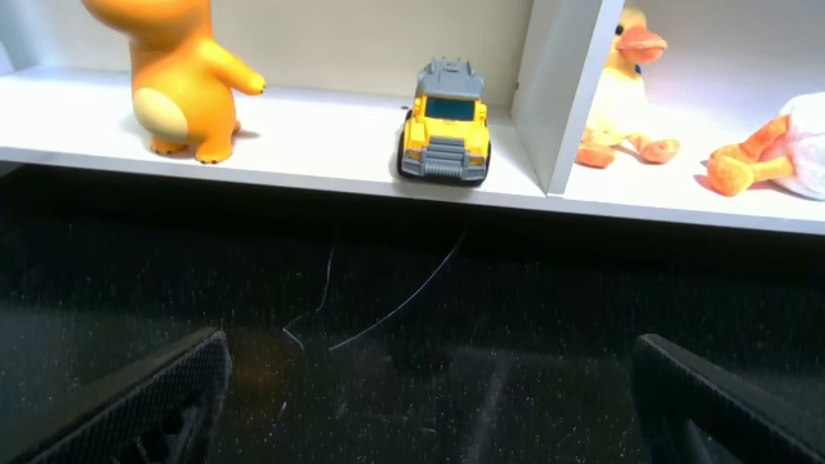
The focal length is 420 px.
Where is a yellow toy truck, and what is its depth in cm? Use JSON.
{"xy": [445, 146], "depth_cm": 27.5}
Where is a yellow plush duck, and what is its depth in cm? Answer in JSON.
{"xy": [620, 117], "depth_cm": 33.5}
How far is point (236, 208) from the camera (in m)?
0.424
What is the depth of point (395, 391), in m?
0.264
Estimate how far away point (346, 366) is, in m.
0.277
